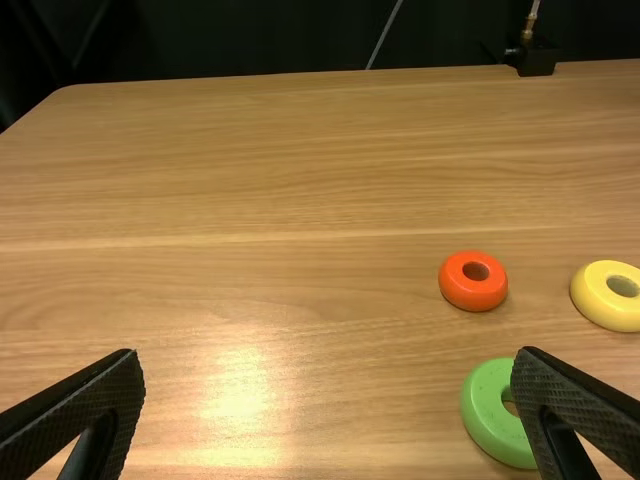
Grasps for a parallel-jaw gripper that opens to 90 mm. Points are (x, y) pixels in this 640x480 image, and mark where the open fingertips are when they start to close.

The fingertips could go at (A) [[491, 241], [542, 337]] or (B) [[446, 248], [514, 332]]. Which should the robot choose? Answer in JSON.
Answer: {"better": "B", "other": "slips"}

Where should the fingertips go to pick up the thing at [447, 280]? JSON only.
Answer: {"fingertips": [[422, 272], [521, 305]]}

